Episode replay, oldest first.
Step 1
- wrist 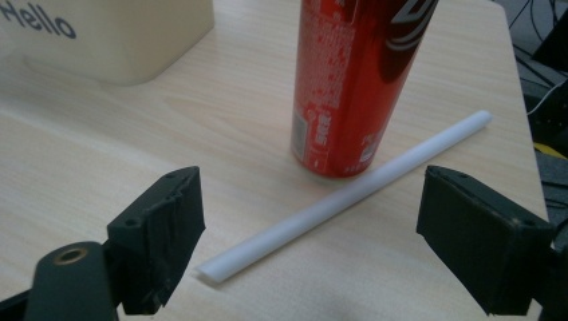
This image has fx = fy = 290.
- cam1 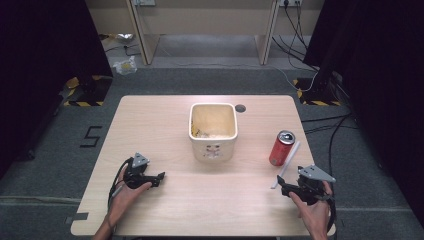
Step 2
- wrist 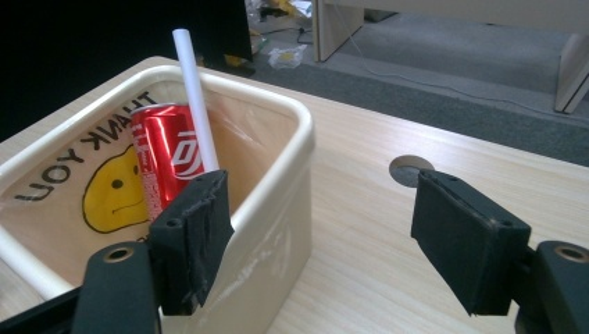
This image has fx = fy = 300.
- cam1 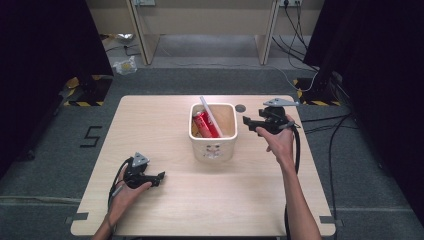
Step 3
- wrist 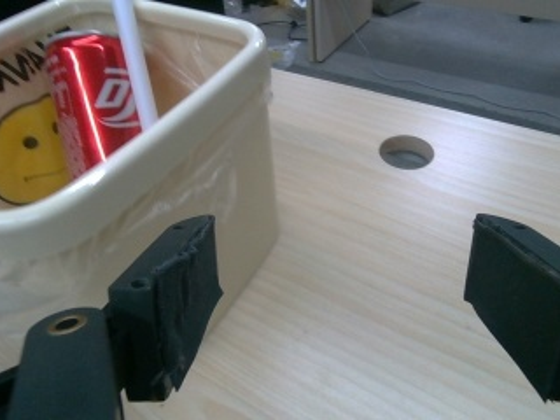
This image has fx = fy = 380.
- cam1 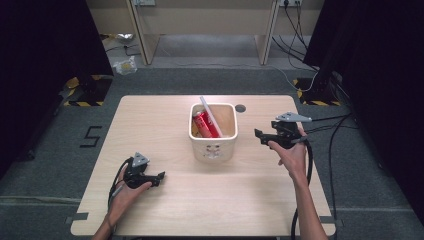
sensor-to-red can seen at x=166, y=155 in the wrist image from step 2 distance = 21.3 cm.
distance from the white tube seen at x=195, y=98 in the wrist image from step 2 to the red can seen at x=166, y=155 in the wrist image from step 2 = 4.5 cm.
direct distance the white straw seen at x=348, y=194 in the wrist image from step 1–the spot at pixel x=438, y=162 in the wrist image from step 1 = 7.7 cm.
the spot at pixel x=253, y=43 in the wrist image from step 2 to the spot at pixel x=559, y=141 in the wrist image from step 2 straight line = 171.4 cm.
